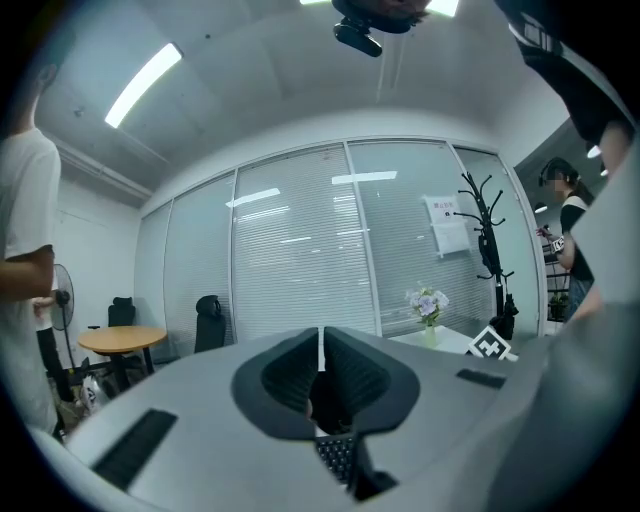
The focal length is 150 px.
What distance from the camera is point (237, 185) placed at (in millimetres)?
1244

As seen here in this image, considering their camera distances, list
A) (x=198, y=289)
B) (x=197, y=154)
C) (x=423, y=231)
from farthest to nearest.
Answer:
(x=197, y=154) > (x=198, y=289) > (x=423, y=231)

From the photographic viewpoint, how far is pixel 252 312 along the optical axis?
3.419ft

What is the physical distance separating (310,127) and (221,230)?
1.30m

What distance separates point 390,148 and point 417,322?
1.39 metres

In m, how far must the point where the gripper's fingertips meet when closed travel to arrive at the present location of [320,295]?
0.91

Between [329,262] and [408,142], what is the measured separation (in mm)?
1324

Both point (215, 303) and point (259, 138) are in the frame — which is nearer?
point (215, 303)

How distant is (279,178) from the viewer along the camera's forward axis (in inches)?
46.69

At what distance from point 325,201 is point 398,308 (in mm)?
926

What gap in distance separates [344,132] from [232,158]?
1166mm

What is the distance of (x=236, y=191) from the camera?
1233 mm

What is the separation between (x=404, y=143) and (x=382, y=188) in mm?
587

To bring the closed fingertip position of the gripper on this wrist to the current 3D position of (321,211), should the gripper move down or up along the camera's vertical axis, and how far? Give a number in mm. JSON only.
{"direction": "up", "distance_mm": 376}

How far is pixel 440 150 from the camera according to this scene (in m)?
1.02

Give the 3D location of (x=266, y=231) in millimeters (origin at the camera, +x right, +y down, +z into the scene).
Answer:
(-411, -184, 1123)

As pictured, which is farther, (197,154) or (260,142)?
(197,154)

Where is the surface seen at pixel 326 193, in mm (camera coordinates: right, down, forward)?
(53, -473, 1103)

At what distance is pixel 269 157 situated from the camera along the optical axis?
1211 millimetres

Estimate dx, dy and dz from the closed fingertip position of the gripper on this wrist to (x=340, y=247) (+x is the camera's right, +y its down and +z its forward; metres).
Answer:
(0.136, -0.106, 0.918)

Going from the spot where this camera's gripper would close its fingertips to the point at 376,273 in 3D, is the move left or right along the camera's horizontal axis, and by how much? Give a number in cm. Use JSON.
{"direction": "right", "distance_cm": 37.6}

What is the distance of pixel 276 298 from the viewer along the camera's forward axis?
3.391 ft

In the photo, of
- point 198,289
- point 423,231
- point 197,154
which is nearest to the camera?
point 423,231

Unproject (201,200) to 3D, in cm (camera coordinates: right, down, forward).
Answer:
(-123.9, -57.5, 129.2)

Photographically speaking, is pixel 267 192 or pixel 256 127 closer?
pixel 267 192

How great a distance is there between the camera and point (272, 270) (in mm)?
1069

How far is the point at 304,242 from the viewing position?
3.500ft
